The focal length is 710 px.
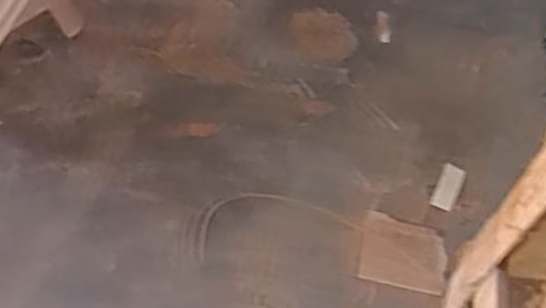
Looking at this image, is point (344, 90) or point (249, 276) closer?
point (249, 276)

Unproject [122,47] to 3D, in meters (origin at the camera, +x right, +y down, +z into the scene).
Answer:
(-0.346, -0.244, 1.598)

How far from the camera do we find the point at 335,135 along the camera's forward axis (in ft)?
4.967

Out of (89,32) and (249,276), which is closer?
(249,276)

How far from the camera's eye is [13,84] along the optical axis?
1.561m

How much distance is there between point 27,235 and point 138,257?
0.223 m

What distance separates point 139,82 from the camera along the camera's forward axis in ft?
5.105

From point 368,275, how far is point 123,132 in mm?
591

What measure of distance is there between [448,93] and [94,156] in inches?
30.52

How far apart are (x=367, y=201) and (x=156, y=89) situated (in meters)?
0.521

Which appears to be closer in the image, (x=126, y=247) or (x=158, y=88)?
(x=126, y=247)

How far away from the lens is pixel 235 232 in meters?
1.396

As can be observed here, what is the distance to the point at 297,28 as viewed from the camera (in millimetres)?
1630

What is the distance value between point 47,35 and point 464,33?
972 mm

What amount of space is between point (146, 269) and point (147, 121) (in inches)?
13.28

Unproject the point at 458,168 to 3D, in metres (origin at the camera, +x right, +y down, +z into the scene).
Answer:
(0.379, 0.029, 1.464)

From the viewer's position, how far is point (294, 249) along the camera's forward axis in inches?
54.50

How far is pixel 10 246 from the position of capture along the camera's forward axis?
53.12 inches

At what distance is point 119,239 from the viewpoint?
4.504ft

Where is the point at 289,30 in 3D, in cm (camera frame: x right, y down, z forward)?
(3.7, -28.6, 162.1)

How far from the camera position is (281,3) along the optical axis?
1665 mm
